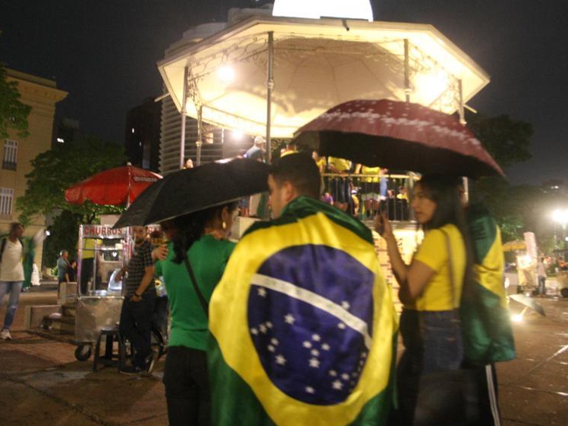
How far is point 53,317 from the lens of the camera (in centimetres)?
1022

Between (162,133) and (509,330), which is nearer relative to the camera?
(509,330)

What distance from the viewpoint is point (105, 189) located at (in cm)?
1004

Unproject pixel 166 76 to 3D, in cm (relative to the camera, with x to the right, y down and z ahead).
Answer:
(-283, -330, 1172)

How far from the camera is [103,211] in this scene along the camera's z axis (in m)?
29.3

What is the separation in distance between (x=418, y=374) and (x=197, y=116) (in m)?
11.9

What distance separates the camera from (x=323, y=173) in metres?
10.4

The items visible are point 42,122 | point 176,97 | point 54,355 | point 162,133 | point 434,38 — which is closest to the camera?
point 54,355

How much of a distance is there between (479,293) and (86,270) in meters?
10.1

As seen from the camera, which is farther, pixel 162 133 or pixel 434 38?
pixel 162 133

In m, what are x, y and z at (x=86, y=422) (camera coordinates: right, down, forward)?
(-1.79, 1.90, 4.50)

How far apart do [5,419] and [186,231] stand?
10.5 feet

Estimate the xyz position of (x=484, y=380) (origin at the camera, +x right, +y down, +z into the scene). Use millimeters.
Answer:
(1054, 879, 2478)

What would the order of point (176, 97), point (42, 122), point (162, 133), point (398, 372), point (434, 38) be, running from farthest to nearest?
point (42, 122) → point (162, 133) → point (176, 97) → point (434, 38) → point (398, 372)

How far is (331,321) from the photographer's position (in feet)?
5.39

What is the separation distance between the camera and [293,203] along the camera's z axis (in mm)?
1865

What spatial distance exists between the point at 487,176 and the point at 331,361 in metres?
1.72

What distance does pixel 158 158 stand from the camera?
52.5m

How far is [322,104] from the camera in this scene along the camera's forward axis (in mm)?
14335

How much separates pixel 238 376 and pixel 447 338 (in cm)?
122

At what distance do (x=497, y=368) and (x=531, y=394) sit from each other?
50.7 inches

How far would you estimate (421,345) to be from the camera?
7.88 ft
